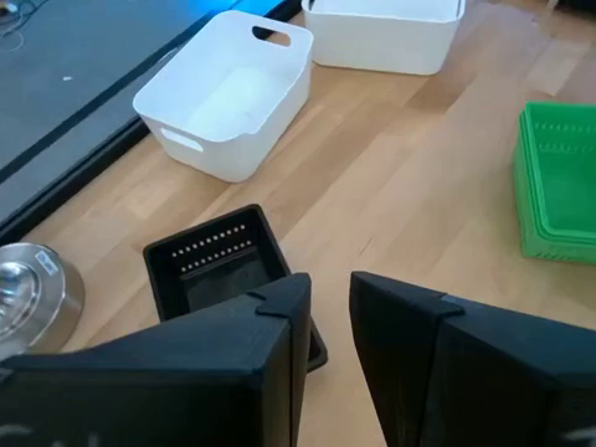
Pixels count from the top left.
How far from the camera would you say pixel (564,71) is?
About 52.7 centimeters.

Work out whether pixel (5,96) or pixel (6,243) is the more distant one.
Pixel (5,96) sits farther back.

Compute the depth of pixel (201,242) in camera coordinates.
Estimated at 38.3 centimeters.

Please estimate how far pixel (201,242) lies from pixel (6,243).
The distance is about 24.1 centimeters.

